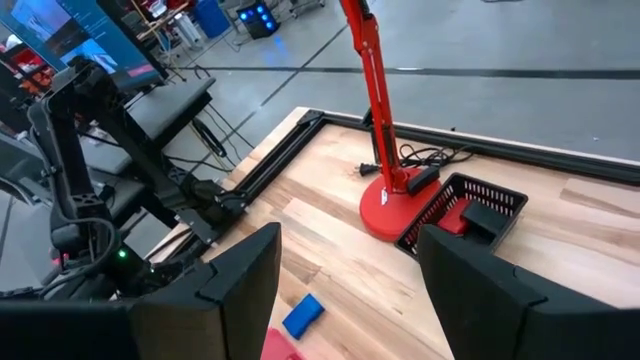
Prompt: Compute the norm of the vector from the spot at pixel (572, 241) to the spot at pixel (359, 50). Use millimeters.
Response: roughly 370 millimeters

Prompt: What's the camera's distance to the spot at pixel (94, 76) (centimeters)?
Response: The depth is 51.2 centimeters.

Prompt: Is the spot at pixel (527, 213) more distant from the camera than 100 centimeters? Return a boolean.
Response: false

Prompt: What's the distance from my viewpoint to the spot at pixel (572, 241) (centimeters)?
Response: 41.3 centimeters, roughly.

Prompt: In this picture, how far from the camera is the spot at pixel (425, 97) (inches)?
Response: Estimated at 88.2 inches.

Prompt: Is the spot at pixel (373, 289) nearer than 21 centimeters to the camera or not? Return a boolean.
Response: false

